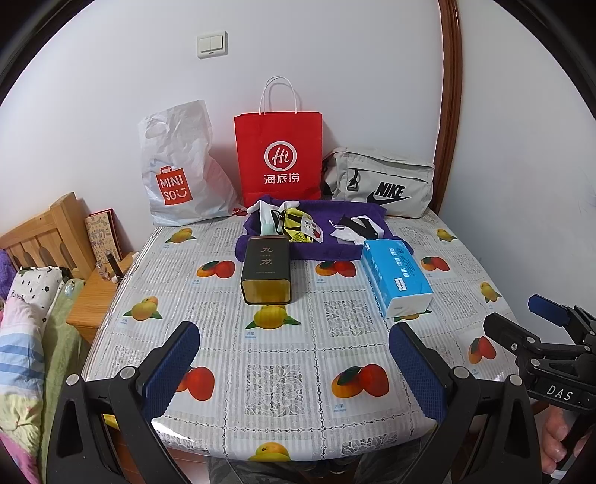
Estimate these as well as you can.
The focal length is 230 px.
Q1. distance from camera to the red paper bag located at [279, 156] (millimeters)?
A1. That's 562mm.

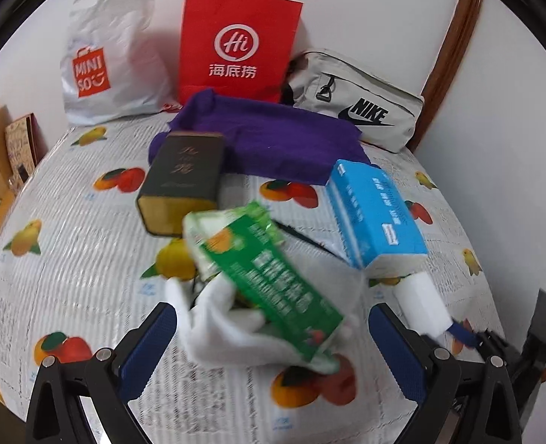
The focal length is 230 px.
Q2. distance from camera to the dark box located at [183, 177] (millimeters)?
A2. That's 206mm.

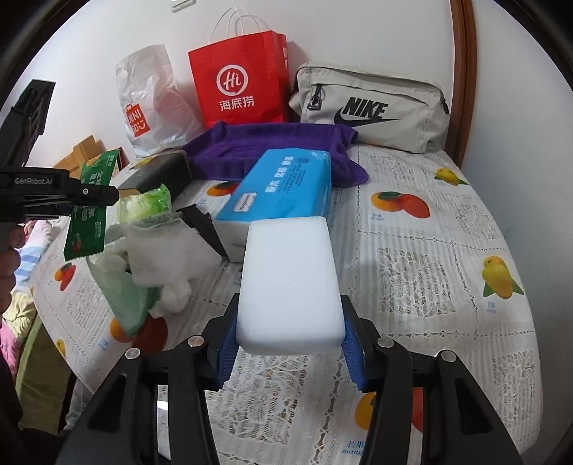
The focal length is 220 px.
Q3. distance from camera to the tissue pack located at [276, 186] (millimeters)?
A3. That's 202mm.

